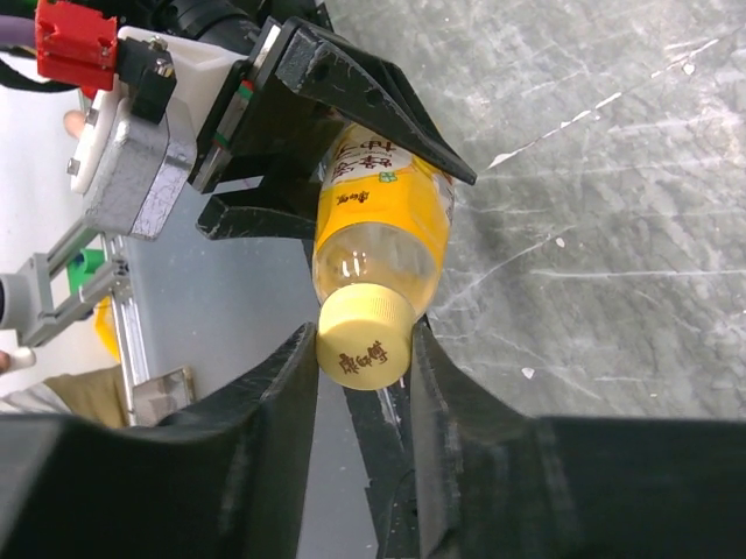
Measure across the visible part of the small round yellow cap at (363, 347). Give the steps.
Physical size ≈ 3.2 cm
Opposite edges: (359, 389), (371, 284)
Apparent size = √((371 − 359)² + (389 − 284)²) = 106 px
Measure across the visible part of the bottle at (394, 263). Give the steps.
Physical size ≈ 4.8 cm
Opposite edges: (315, 248), (440, 273)
Apparent size = √((440 − 315)² + (273 − 248)²) = 127 px
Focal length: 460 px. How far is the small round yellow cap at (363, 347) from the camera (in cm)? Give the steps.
Distance = focal length × physical size ÷ apparent size = 460 × 3.2 ÷ 106 = 13.9 cm
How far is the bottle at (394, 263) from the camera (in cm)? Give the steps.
Distance = focal length × physical size ÷ apparent size = 460 × 4.8 ÷ 127 = 17.4 cm
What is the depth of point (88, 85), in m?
0.128
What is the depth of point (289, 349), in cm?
11.8
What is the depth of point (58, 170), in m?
0.923
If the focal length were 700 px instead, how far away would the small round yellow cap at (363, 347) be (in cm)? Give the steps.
Distance = focal length × physical size ÷ apparent size = 700 × 3.2 ÷ 106 = 21.1 cm
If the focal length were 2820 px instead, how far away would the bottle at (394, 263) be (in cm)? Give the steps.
Distance = focal length × physical size ÷ apparent size = 2820 × 4.8 ÷ 127 = 106.6 cm
